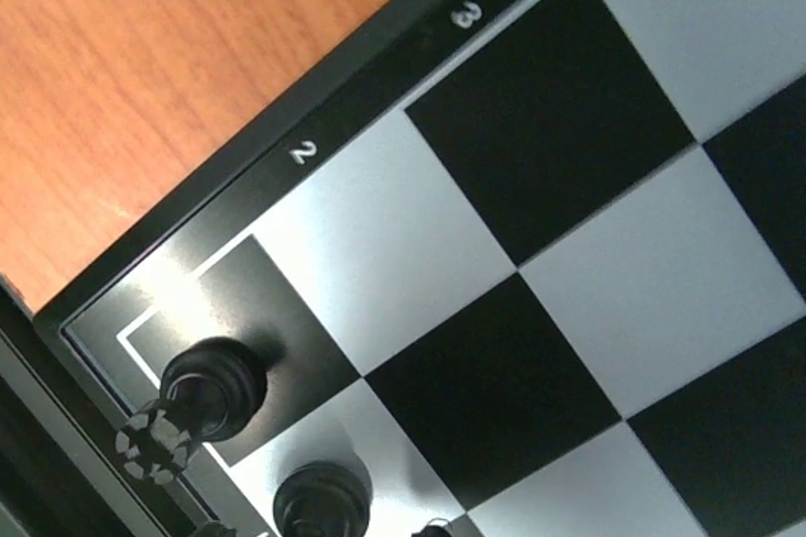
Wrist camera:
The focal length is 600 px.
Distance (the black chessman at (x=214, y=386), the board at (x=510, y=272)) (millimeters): 53
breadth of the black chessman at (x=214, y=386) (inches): 0.6
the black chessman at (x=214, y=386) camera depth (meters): 0.100
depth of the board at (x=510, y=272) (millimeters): 97
